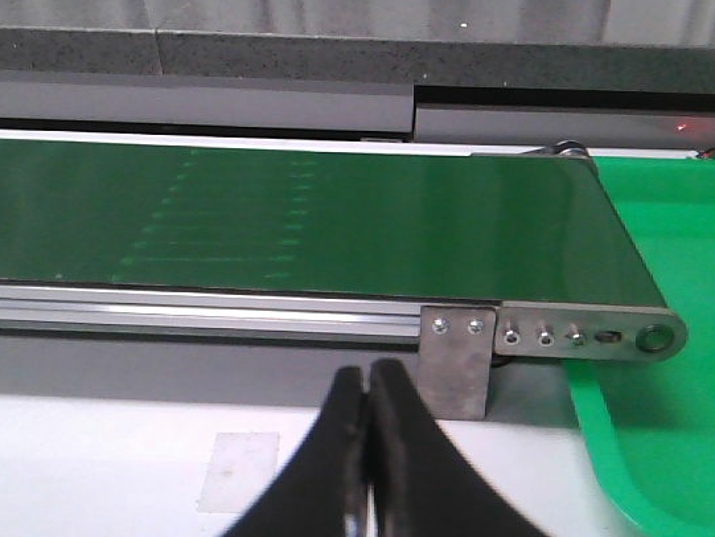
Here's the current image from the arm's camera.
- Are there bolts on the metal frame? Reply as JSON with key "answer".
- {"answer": "yes"}
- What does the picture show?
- A dark gripper points over a white surface towards a conveyor with a dark green belt and a metal frame, with a bright green tray-like object on the right and a grey stone ledge behind.
- Tell me how far it is between the green tray at x=698, y=332 and the spot at x=706, y=89.
- roughly 10.3 inches
- Please estimate how far the spot at x=193, y=49 lies from the spot at x=608, y=76.
- roughly 13.8 inches
- The green tray at x=698, y=332 is how far from the camera?
- roughly 14.9 inches
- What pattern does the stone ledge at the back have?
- Grey speckles
